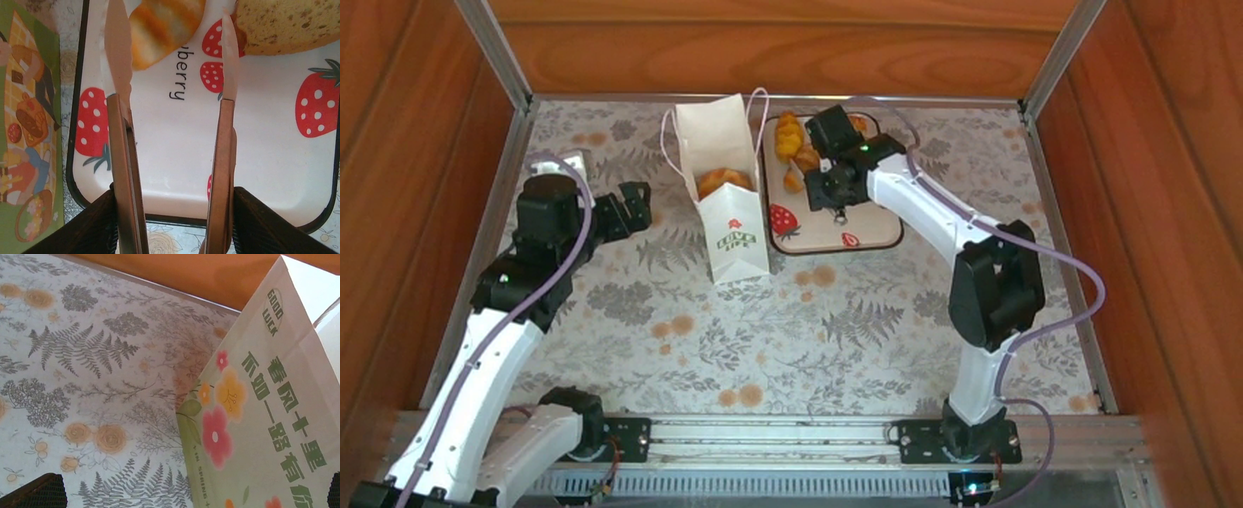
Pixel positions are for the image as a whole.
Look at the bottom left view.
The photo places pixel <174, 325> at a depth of 0.513 m.
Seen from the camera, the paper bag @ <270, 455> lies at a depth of 0.219 m.
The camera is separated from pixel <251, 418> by 0.245 m.
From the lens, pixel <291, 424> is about 0.196 m away.
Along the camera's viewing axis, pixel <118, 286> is 0.521 m out.
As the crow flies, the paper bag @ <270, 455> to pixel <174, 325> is 0.343 m.
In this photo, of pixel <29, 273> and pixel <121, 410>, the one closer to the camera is pixel <121, 410>.
